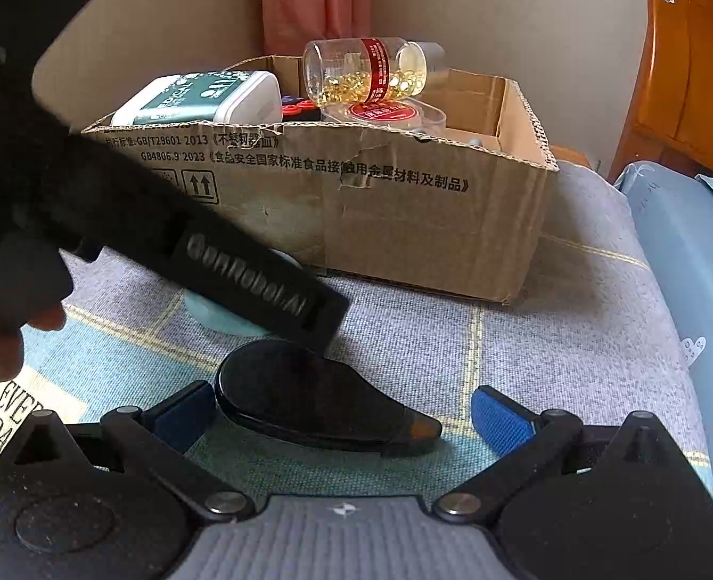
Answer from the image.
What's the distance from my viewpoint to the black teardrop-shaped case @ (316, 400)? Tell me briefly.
The black teardrop-shaped case @ (316, 400) sits 12.9cm from the camera.

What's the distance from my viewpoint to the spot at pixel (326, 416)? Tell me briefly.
The spot at pixel (326, 416) sits 12.7cm from the camera.

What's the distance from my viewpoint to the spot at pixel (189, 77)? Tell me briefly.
The spot at pixel (189, 77) sits 19.7cm from the camera.

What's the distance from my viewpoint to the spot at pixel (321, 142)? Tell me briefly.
The spot at pixel (321, 142) sits 15.6cm from the camera.

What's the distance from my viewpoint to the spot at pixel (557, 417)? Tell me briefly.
The spot at pixel (557, 417) sits 8.8cm from the camera.

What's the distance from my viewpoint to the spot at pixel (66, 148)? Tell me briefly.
The spot at pixel (66, 148) sits 6.1cm from the camera.

